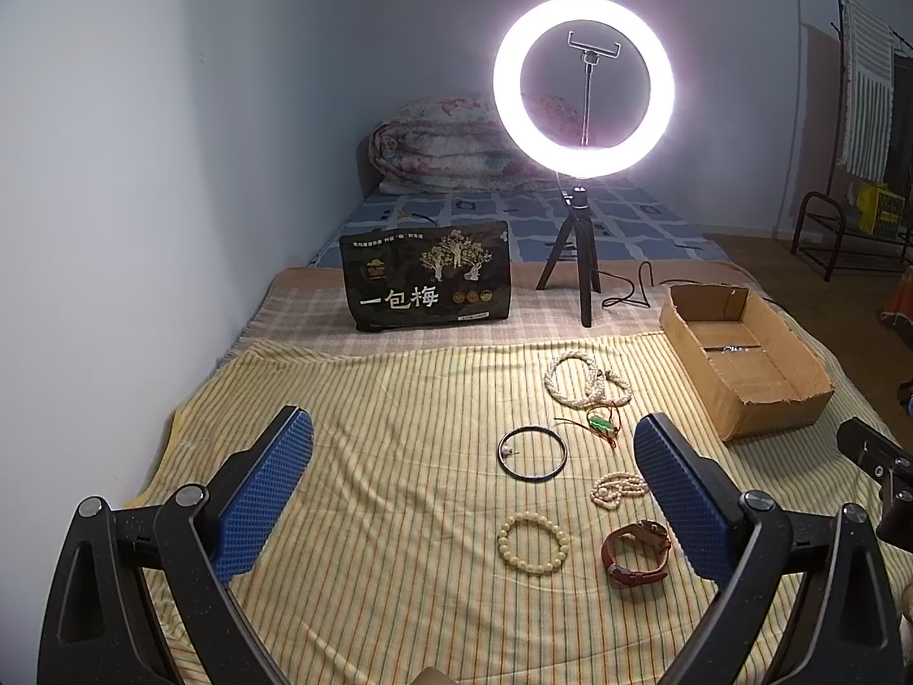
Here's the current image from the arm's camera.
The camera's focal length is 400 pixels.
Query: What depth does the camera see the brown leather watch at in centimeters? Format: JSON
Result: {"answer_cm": 27.0}
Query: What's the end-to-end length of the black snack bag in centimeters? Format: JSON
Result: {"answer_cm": 23.4}
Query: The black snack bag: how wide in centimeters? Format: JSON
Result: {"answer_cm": 14.0}
